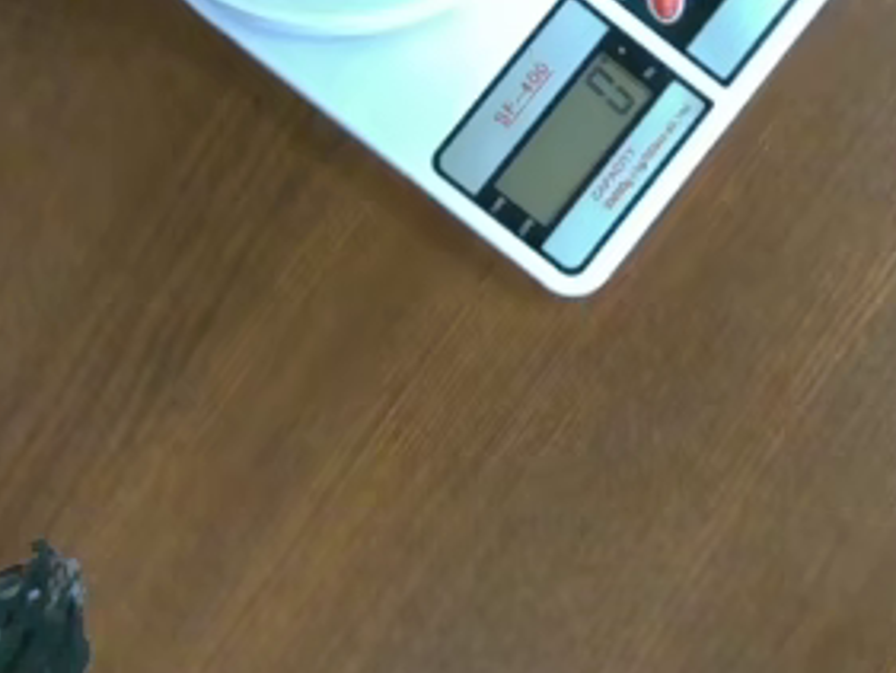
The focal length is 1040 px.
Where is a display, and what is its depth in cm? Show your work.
Pixel: (591, 119)
Opposite edges: (521, 206), (629, 72)
Size in pixels = √((629 - 521)² + (206 - 72)²) = 172 px
Physical size ≈ 5.2 cm
Distance from the camera = focal length × physical size / size in pixels = 1040 × 5.2 / 172 = 31.4 cm
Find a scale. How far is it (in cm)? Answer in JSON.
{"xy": [540, 36], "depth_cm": 31.0}
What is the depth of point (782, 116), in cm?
32.6
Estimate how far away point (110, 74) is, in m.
0.338
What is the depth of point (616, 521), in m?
0.315
